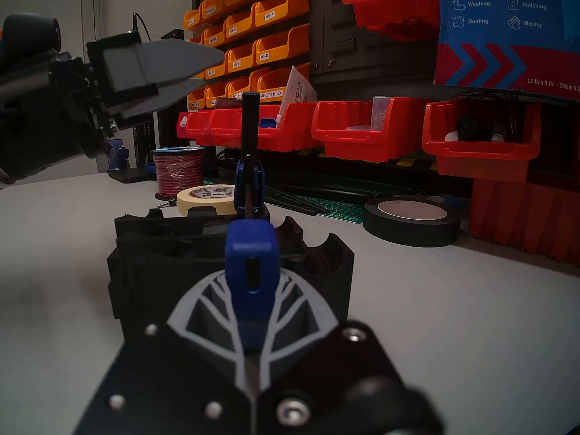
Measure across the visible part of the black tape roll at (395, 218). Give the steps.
Physical size ≈ 10.4 cm
Edge pixels: (364, 214), (459, 228)
Apparent size = √((459 − 364)² + (228 − 214)²) = 96 px
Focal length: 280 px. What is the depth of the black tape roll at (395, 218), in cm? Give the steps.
Depth = focal length × physical size ÷ apparent size = 280 × 10.4 ÷ 96 = 30.3 cm
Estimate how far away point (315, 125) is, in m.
0.362
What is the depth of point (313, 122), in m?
0.363
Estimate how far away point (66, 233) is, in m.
0.352
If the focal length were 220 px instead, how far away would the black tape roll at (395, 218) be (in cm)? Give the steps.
Depth = focal length × physical size ÷ apparent size = 220 × 10.4 ÷ 96 = 23.8 cm
